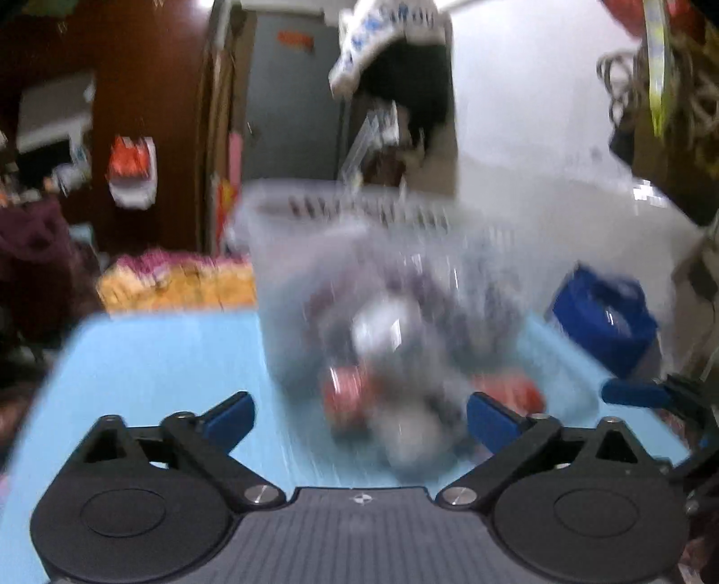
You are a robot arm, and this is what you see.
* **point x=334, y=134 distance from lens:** 236cm
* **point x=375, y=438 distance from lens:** 22cm
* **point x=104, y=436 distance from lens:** 8cm
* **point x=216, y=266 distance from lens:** 109cm
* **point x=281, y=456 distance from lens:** 20cm
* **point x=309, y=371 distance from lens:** 24cm
